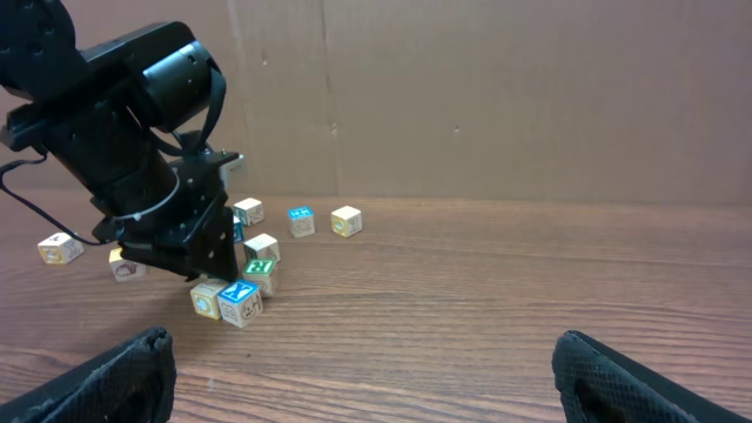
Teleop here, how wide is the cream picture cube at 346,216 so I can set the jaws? 40 millimetres.
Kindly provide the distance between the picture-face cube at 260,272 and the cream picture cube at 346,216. 150 millimetres.
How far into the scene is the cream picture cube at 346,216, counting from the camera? 514 millimetres.
